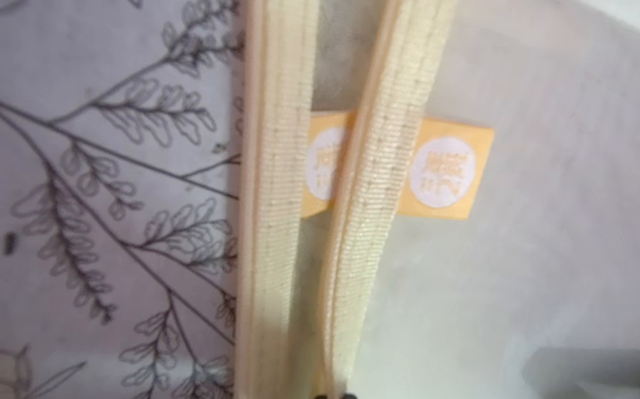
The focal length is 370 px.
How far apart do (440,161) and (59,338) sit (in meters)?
0.081

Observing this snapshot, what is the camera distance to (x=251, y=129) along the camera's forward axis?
71 mm

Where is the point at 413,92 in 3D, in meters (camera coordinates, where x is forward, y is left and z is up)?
(0.079, -0.020, 0.022)

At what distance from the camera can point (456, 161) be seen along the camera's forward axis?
0.088 m

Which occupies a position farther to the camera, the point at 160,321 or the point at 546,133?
the point at 546,133

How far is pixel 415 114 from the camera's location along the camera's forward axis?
0.267 feet

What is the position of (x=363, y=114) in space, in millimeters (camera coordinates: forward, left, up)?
(79, -9, 17)

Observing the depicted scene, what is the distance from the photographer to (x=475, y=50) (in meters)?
0.081

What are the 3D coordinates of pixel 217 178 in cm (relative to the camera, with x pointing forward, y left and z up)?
(7.2, 1.9, 0.4)

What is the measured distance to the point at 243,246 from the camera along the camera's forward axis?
77mm

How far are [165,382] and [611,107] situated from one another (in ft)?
0.463

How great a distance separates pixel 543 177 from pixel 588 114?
26mm

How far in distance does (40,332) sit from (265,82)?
0.054m

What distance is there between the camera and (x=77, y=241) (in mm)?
63

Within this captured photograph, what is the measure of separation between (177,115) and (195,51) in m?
0.011

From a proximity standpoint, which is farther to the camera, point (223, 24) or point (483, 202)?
point (483, 202)

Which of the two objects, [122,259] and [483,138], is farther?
[483,138]

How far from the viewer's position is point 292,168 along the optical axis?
7.6cm

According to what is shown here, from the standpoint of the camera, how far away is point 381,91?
77 mm

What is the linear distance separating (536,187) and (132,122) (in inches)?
3.72

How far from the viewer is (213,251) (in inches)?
2.99
